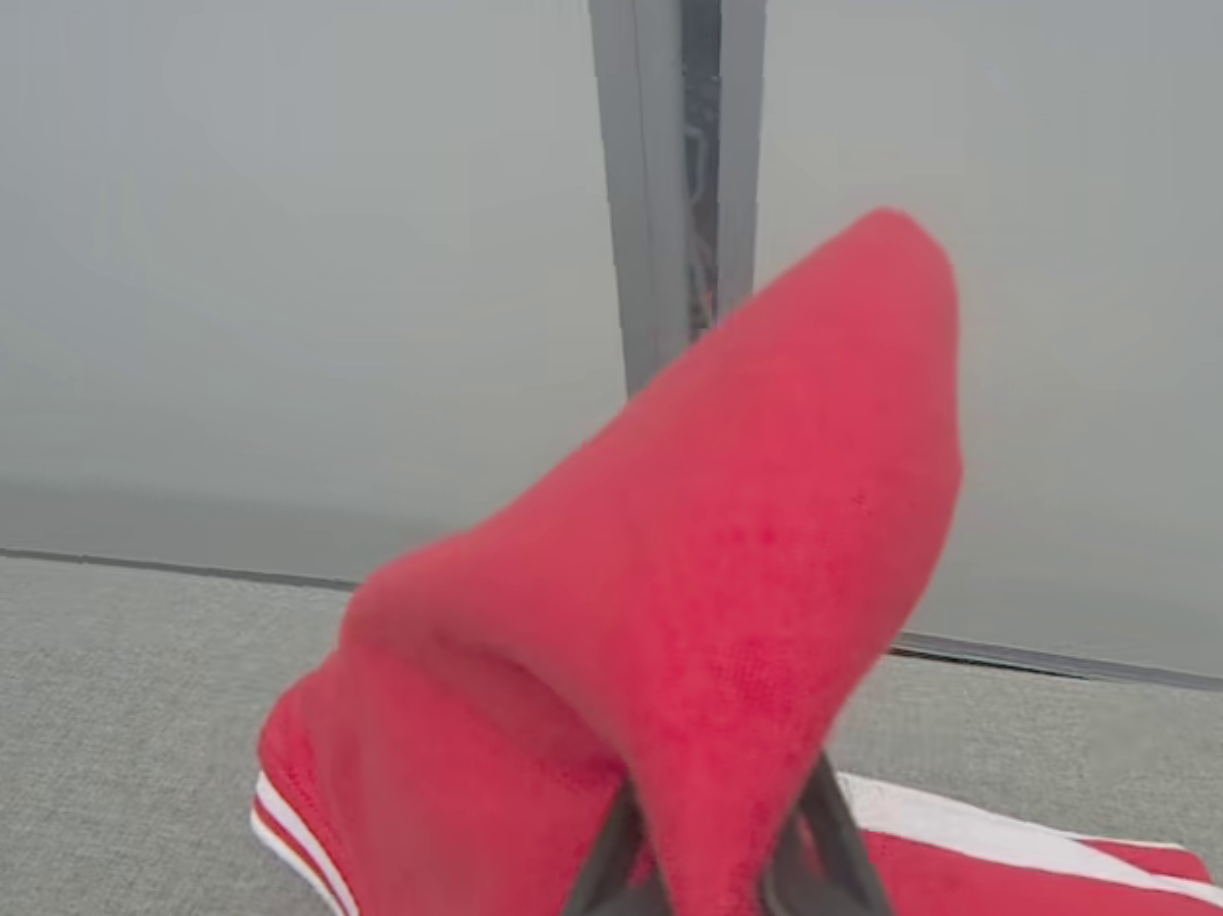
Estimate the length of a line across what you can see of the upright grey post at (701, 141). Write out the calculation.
Real span ~ 7.0 cm
Edge pixels: (602, 141), (757, 141)
Apparent span = 757 - 602 = 155 px
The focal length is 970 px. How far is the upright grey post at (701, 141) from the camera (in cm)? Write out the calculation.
Distance from the camera = focal length * real span / apparent span = 970 * 7.0 / 155 = 43.8 cm
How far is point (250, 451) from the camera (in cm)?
62.9
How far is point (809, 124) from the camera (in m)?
0.423
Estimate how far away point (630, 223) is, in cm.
47.1
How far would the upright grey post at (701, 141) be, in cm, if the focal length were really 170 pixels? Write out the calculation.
Distance from the camera = focal length * real span / apparent span = 170 * 7.0 / 155 = 7.7 cm
